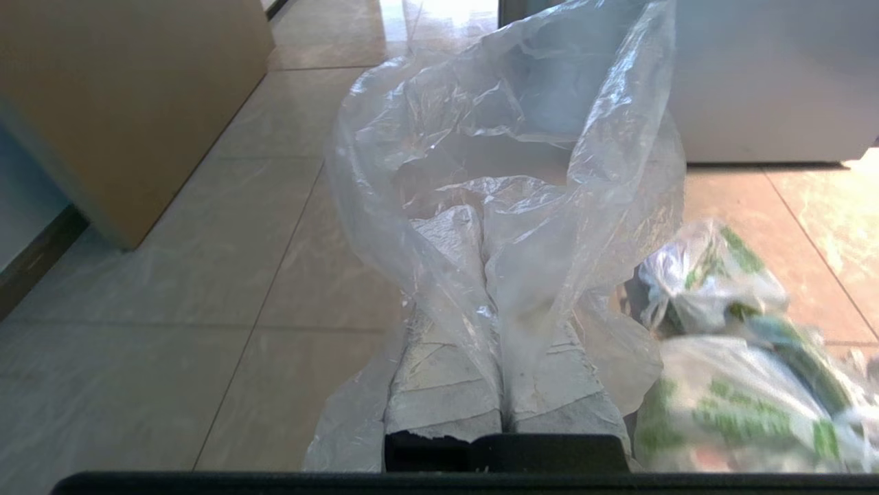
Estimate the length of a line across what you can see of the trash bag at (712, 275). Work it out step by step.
True size ≈ 22.3 cm
Edges: (648, 295), (761, 260)
Size in pixels = √((761 - 648)² + (295 - 260)²) = 118 px
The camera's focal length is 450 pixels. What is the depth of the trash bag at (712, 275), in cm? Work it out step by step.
Distance = focal length × true size / size in pixels = 450 × 22.3 / 118 = 85.0 cm
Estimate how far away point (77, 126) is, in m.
0.96
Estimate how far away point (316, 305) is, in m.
0.97
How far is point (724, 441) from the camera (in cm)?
59.9
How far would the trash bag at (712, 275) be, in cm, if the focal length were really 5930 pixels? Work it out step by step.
Distance = focal length × true size / size in pixels = 5930 × 22.3 / 118 = 1120.7 cm
